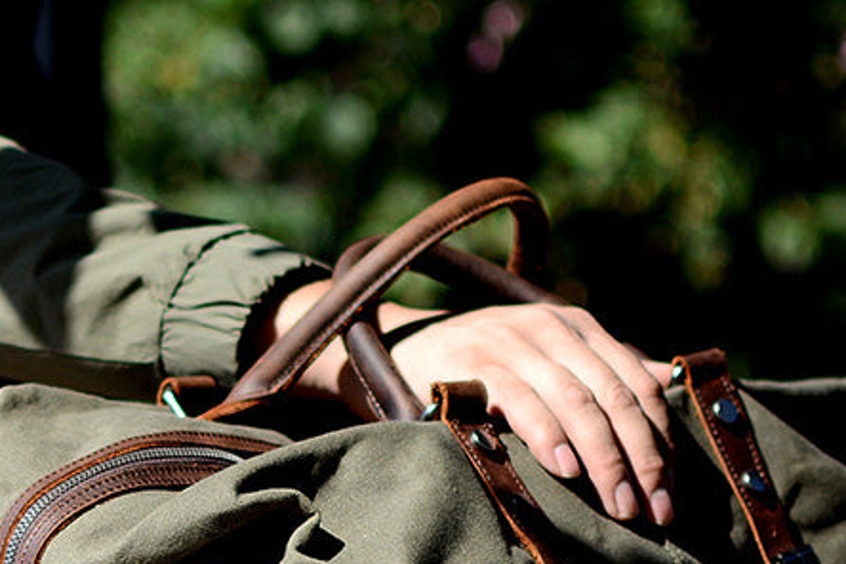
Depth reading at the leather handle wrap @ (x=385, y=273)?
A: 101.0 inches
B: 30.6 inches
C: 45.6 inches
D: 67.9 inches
C

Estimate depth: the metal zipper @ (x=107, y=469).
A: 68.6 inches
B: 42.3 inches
B

